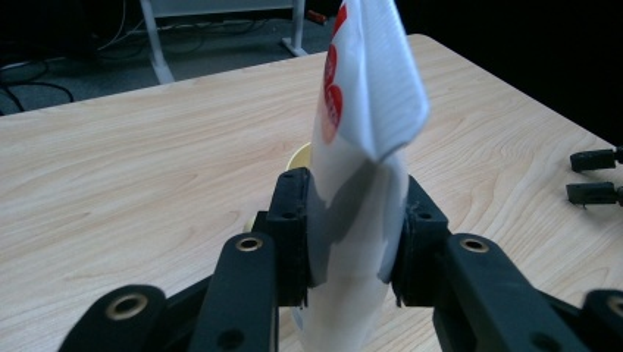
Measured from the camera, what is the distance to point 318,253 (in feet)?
0.256

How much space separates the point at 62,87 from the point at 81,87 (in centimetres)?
7.1

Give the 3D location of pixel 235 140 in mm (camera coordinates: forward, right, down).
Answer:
(367, -87, -42)

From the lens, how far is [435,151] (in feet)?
1.299

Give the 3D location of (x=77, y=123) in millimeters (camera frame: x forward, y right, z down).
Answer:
(354, -262, -59)

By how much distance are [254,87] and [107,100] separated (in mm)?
181

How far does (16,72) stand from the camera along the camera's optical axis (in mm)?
1409

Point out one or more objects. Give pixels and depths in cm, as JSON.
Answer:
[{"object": "white packet", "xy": [363, 182], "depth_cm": 6.3}]

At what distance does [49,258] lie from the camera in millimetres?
251

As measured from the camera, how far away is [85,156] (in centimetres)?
32.5

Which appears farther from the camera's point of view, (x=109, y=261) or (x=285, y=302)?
(x=109, y=261)

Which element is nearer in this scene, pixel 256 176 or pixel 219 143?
pixel 256 176

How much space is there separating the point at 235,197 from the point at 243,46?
170.8 cm

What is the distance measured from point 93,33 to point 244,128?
166.5 cm

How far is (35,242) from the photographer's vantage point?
25.8 centimetres

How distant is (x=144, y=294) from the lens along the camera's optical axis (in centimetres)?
6.0

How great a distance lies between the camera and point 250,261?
67 millimetres

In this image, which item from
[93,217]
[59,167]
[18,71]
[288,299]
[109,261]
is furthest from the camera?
[18,71]
